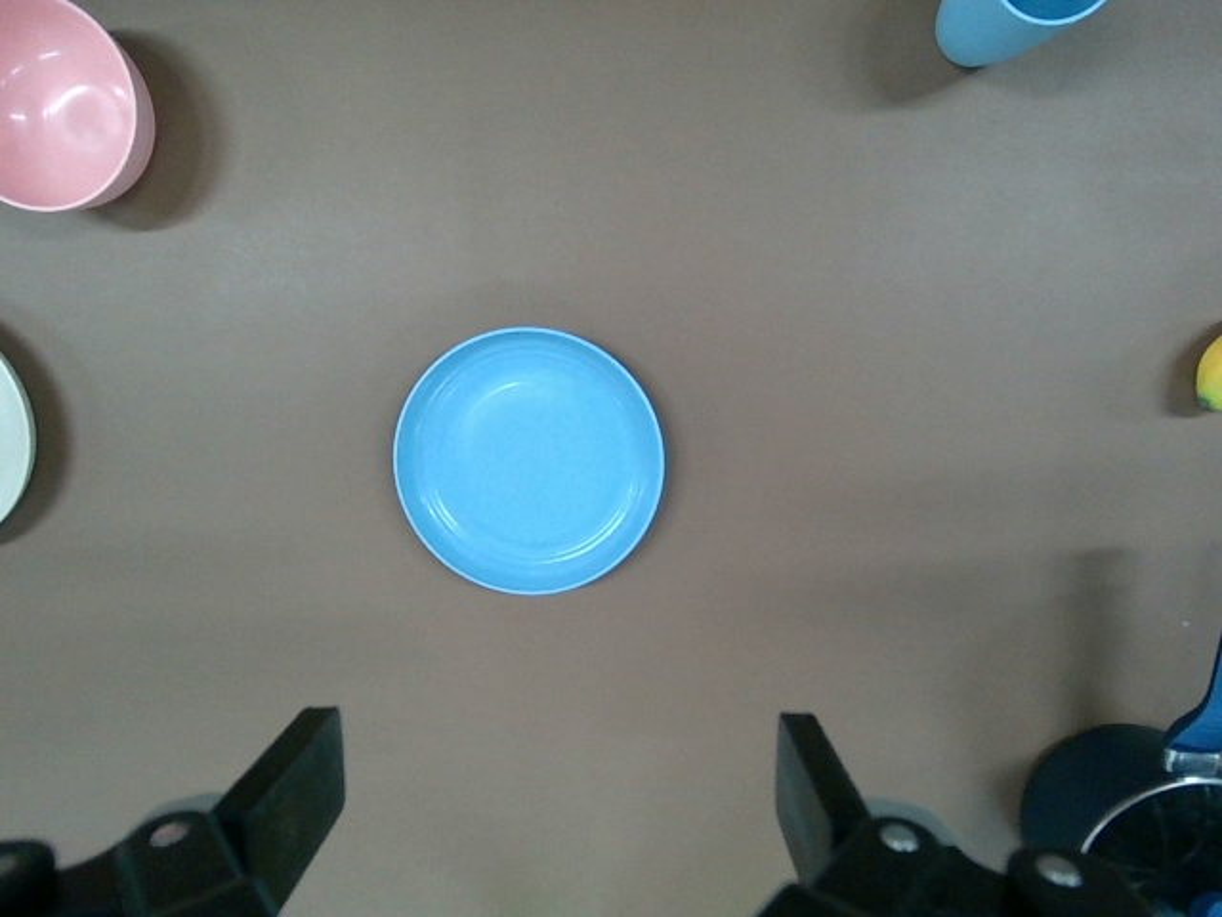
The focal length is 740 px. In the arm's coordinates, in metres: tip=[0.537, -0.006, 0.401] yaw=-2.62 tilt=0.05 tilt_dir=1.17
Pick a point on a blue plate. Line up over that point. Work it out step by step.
Blue plate: pixel (529, 461)
Where the gripper would land: (615, 464)
Gap right in the picture ≈ -0.065 m
Gap up in the picture ≈ 0.004 m
Picture right, in the arm's axes = (cos(yaw), sin(yaw)) = (cos(-2.62), sin(-2.62)) = (-0.867, -0.498)
Picture up, in the arm's axes = (-sin(yaw), cos(yaw)) = (0.498, -0.867)
Move = gap right × picture right + gap up × picture up = -0.065 × (-0.867, -0.498) + 0.004 × (0.498, -0.867) = (0.058, 0.029) m
Target = tip + move = (0.537, -0.006) + (0.058, 0.029) = (0.595, 0.023) m
Length of the move = √(0.058² + 0.029²) = 0.065 m
Lined up before the move (within 0.02 m)? 0.065 ≥ 0.02, so no
